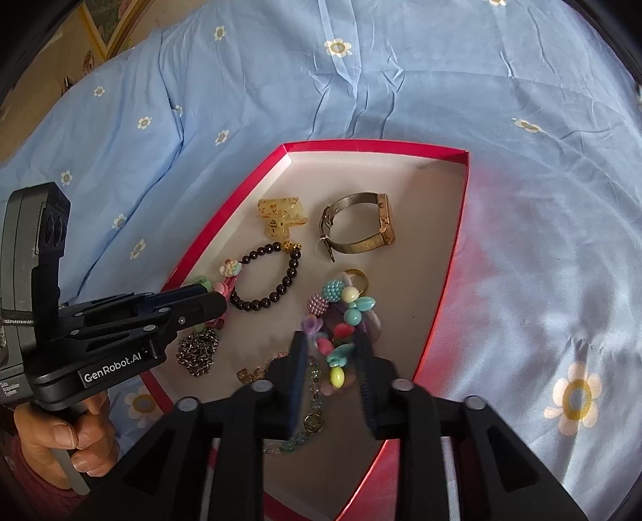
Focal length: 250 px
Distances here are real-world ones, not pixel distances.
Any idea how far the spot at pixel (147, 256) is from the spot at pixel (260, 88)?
39.2 cm

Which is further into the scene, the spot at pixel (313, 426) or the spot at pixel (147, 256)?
The spot at pixel (147, 256)

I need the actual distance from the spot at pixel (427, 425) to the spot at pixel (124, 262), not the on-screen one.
50.9 cm

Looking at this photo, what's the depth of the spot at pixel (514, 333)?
10.9 cm

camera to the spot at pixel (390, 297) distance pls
15.0 cm

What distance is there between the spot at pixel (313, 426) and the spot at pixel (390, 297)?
9.0 cm

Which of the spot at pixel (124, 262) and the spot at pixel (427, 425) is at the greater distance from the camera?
The spot at pixel (124, 262)

